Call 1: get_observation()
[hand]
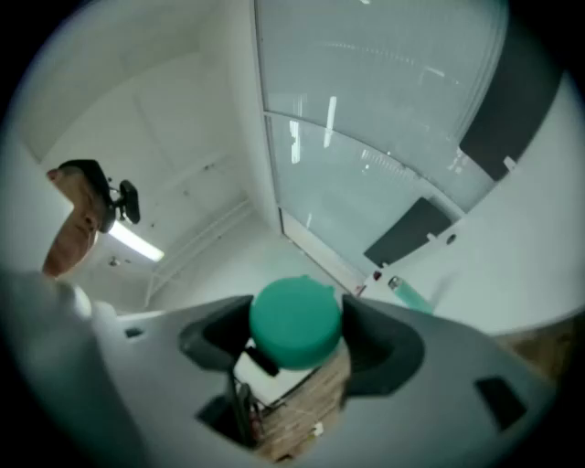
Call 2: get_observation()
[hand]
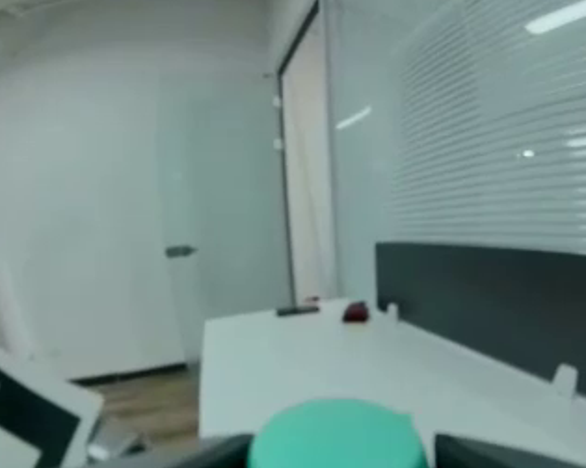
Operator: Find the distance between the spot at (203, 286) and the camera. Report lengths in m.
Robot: 2.11 m
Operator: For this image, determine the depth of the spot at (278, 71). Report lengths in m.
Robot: 2.20 m
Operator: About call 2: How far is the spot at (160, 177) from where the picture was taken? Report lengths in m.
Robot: 2.08 m
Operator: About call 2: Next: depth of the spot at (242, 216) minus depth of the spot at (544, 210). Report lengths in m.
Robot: 1.77 m
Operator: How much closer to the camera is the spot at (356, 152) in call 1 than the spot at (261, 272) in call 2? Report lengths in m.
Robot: 1.46 m
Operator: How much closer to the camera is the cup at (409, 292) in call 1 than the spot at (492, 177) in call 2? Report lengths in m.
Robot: 0.15 m
